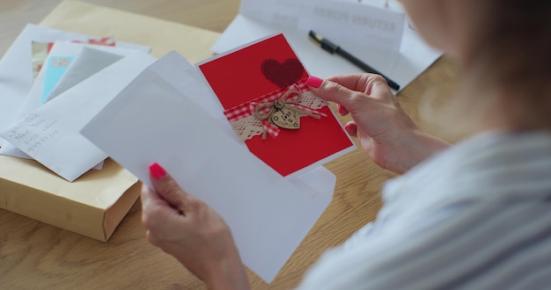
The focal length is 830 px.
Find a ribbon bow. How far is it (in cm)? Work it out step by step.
Pixel: (282, 112)
Edges: (256, 118), (324, 113)
Size in the image = sqrt((324 - 256)**2 + (118 - 113)**2) = 68 px
Physical size ~ 6.6 cm
Distance = focal length * physical size / size in the image = 830 * 6.6 / 68 = 80.6 cm
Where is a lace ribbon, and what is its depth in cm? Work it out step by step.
Pixel: (264, 108)
Edges: (231, 125), (316, 96)
Size in the image = sqrt((316 - 231)**2 + (125 - 96)**2) = 90 px
Physical size ~ 8.7 cm
Distance = focal length * physical size / size in the image = 830 * 8.7 / 90 = 80.2 cm
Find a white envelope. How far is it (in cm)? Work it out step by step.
Pixel: (209, 163)
Edges: (121, 92), (303, 236)
Size in the image = sqrt((303 - 121)**2 + (236 - 92)**2) = 232 px
Physical size ~ 21.0 cm
Distance = focal length * physical size / size in the image = 830 * 21.0 / 232 = 75.1 cm
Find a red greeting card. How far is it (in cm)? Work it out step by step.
Pixel: (275, 106)
Edges: (226, 54), (326, 161)
Size in the image = sqrt((326 - 226)**2 + (161 - 54)**2) = 146 px
Physical size ~ 14.4 cm
Distance = focal length * physical size / size in the image = 830 * 14.4 / 146 = 81.9 cm
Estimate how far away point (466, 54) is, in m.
0.579
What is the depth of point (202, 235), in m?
0.698
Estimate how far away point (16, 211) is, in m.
0.796
